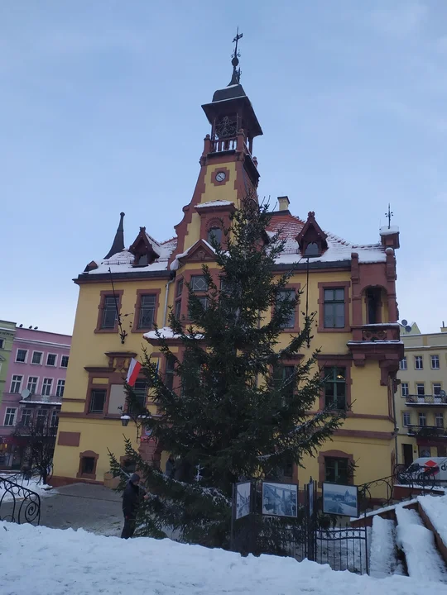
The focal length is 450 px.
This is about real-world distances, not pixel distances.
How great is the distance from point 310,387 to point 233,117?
21022mm

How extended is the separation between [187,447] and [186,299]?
1137 cm

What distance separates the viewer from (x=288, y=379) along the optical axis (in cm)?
1234

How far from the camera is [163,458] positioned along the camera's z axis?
70.8ft

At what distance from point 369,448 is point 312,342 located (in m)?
5.11

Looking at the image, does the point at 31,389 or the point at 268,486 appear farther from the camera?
the point at 31,389

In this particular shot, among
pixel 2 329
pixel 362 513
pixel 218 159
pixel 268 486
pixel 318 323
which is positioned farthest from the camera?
pixel 2 329

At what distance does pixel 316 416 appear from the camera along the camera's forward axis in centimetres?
1162

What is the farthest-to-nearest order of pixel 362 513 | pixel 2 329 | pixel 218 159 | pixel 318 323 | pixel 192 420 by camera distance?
1. pixel 2 329
2. pixel 218 159
3. pixel 318 323
4. pixel 362 513
5. pixel 192 420

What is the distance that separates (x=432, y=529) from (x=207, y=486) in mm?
5440

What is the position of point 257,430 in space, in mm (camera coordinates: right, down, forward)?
(775, 3092, 10469)

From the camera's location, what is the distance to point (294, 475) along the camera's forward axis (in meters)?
20.0

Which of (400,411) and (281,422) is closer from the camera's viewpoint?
(281,422)

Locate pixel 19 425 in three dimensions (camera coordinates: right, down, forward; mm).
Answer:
(-19977, 12521, 44312)

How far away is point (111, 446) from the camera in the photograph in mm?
22719

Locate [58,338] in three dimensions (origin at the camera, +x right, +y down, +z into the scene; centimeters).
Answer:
(-1841, 457, 5047)

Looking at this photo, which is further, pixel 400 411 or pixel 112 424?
pixel 400 411

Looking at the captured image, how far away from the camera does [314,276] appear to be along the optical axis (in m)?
22.0

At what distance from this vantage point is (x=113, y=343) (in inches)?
962

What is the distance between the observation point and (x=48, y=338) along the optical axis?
49.9 meters

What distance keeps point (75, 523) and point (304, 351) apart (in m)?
11.6

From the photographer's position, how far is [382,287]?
20.7 metres

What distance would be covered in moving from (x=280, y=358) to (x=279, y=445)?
7.60 feet
